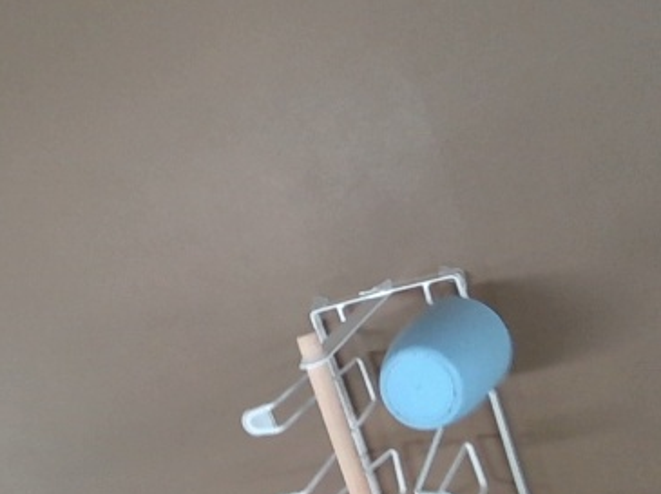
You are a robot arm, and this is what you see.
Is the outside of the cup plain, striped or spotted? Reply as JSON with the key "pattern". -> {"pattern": "plain"}
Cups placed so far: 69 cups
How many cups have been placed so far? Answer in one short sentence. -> So far, 69 cups have been placed.
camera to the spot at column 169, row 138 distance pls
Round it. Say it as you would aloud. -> sixty-three centimetres
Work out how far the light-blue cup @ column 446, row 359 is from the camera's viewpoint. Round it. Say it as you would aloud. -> forty-one centimetres
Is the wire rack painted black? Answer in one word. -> No
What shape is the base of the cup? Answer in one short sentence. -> The base of the cup is round.
